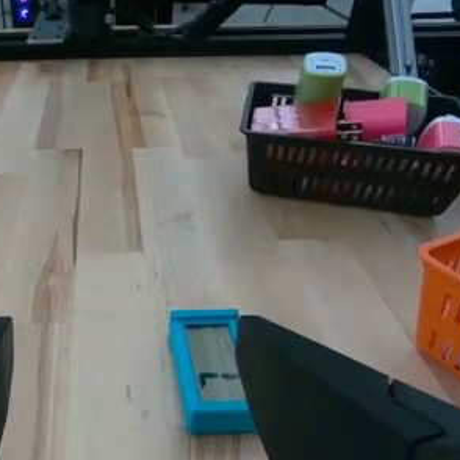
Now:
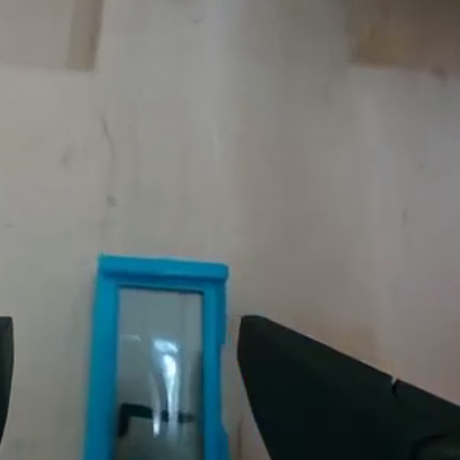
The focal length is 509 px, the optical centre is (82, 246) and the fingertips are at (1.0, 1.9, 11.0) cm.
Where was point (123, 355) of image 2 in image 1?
[194, 354]
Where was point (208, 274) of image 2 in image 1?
[229, 314]
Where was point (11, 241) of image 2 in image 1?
[118, 323]
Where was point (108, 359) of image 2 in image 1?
[187, 356]
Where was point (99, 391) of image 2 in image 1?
[186, 364]
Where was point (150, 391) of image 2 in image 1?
[213, 366]
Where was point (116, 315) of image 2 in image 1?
[186, 338]
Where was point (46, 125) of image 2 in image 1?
[123, 275]
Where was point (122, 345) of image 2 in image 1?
[192, 350]
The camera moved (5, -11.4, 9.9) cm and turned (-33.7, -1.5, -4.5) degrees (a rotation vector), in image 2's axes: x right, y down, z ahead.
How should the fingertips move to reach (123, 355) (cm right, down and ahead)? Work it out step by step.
Match in image 1: (194, 354)
Lens distortion: small
Corrected for the turn = (194, 354) rotated by (33.7, 1.5, 4.5) degrees = (217, 53)
Disparity in y = 53 - 355 = -302 px
Pixels from centre = 53 - 246 = -193 px
Depth = (focal length × move down - pixels from centre × move ahead) / disparity = (509 × (-11.4) - (-193) × 9.9) / (-302) = (-5802.6 - (-1910.7)) / (-302) = -3891.9 / (-302) = 12.9 cm
Right of the camera = (x - centre x) × depth / focal length = (123 - 82) × 12.9 / 509 = 1.0 cm
Down from the camera = (y - centre y) × depth / focal length = (355 - 246) × 12.9 / 509 = 2.8 cm
From the fingertips = (right, down, depth) - fingertips = (1.0, 2.8, 12.9) - (1.0, 1.9, 11.0) = (0.0, 0.9, 1.9) cm
Is that point where the fingertips would close? no
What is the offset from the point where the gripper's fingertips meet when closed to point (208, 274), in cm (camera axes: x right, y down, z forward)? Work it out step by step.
Match in image 1: (229, 314)
Lens distortion: small
Corrected for the turn = (229, 314) rotated by (33.7, 1.5, 4.5) degrees = (265, 10)
Disparity in y = 10 - 274 = -264 px
Pixels from centre = 10 - 246 = -236 px
Depth = (focal length × move down - pixels from centre × move ahead) / disparity = (509 × (-11.4) - (-236) × 9.9) / (-264) = (-5802.6 - (-2336.4)) / (-264) = -3466.2 / (-264) = 13.1 cm
Right of the camera = (x - centre x) × depth / focal length = (208 - 82) × 13.1 / 509 = 3.2 cm
Down from the camera = (y - centre y) × depth / focal length = (274 - 246) × 13.1 / 509 = 0.7 cm
From the fingertips = (right, down, depth) - fingertips = (3.2, 0.7, 13.1) - (1.0, 1.9, 11.0) = (2.2, -1.2, 2.1) cm
Is that point where the fingertips would close? no
